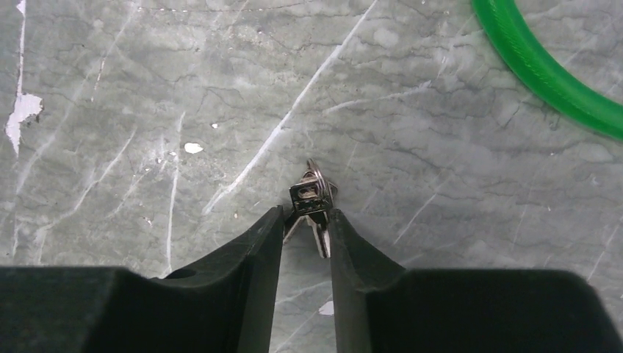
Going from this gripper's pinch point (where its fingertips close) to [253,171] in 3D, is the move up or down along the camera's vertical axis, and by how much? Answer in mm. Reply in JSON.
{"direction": "up", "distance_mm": 20}

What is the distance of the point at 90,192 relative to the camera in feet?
0.519

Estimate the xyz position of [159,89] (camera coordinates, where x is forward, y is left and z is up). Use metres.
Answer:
(0.143, 0.071, 0.039)

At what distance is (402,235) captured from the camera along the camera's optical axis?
0.503ft

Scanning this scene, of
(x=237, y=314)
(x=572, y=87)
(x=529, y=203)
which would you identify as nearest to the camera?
(x=237, y=314)

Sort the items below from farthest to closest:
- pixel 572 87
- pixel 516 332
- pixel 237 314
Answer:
pixel 572 87, pixel 237 314, pixel 516 332

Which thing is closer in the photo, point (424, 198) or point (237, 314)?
point (237, 314)

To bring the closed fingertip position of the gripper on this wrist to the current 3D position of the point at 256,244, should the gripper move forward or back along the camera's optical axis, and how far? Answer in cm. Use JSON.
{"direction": "back", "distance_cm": 5.3}

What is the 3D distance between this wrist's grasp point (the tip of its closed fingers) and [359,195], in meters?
0.027

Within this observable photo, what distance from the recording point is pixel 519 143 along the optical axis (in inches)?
5.46

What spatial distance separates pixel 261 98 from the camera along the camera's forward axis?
0.141 metres

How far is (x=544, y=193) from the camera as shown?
14.4 centimetres

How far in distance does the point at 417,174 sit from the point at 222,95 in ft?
0.311

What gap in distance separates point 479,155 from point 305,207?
8.1cm

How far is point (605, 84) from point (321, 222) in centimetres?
13.3

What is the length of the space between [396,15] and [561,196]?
0.110 m

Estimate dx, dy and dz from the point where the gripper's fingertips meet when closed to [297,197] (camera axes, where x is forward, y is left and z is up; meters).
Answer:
(0.000, 0.004, 0.008)

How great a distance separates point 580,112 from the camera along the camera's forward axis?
0.126 meters

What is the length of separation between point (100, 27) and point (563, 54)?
0.196 m

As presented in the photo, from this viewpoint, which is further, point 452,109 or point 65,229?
point 65,229

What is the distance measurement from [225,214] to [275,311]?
59mm

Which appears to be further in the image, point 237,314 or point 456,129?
point 456,129

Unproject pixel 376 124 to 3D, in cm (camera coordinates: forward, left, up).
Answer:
(14.1, -2.6, 2.2)

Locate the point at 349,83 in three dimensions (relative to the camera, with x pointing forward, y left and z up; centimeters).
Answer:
(13.7, -1.4, 3.9)

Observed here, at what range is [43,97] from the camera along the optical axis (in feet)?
0.482

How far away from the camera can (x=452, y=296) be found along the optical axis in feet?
0.103

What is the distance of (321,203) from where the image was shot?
0.486ft
